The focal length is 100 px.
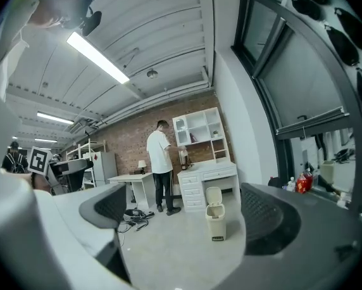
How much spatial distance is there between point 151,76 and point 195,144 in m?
1.718

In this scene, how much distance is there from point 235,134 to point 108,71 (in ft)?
8.027

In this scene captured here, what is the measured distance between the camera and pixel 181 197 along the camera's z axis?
7.519ft

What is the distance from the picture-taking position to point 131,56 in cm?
118.4

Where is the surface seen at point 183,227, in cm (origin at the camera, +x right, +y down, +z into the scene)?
(4.2, 125.0, 121.2)

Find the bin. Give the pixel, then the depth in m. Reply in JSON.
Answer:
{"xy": [215, 222], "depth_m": 0.835}

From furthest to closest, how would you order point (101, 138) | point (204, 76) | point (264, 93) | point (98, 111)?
point (101, 138), point (98, 111), point (204, 76), point (264, 93)

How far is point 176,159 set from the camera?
2.379m

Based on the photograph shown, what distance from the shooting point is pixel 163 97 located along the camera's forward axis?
7.144 ft

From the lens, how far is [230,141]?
2066 mm

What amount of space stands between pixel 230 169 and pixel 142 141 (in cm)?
227.1

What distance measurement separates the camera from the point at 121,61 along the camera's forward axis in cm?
121.6

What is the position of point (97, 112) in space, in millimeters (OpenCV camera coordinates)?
(-2926, -1087, 2588)

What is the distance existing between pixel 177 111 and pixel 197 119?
1.999 ft

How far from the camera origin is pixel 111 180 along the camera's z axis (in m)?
2.160

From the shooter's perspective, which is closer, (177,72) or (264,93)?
(264,93)

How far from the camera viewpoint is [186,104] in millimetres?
2345

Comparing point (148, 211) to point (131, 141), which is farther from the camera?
point (131, 141)
